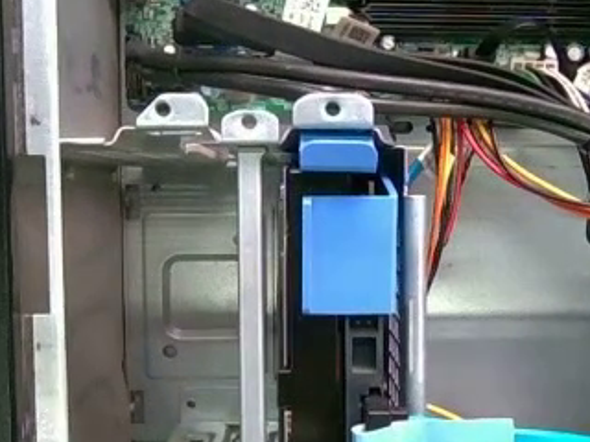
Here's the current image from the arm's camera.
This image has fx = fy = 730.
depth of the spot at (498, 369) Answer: 0.320m
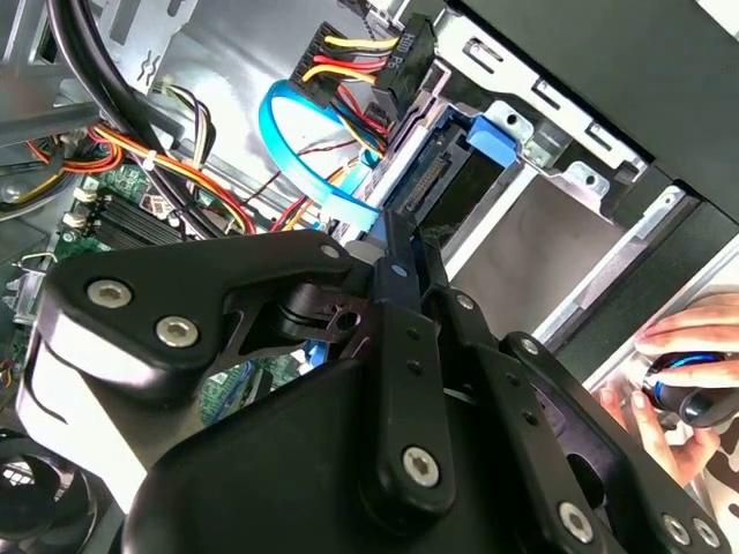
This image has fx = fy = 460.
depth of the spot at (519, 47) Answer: 0.129m
